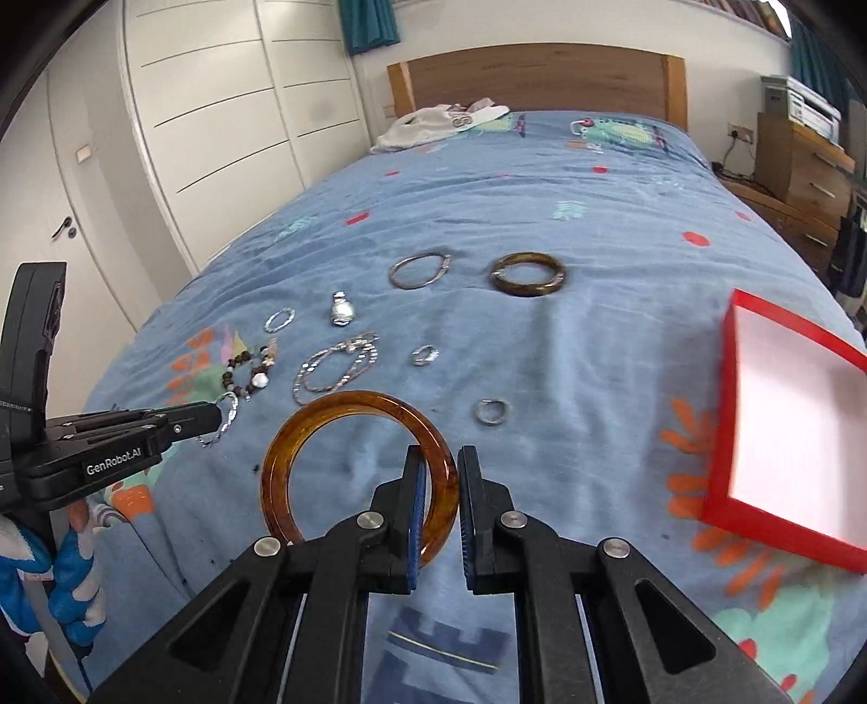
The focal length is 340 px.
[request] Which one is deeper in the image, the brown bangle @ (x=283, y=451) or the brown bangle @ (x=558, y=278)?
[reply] The brown bangle @ (x=558, y=278).
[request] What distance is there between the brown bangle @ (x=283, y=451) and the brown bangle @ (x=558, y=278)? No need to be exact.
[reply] 28 cm.
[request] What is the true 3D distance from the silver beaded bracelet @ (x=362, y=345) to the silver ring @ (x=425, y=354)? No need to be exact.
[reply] 7 cm.
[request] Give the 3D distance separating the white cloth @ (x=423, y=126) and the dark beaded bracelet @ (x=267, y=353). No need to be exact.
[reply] 136 cm.
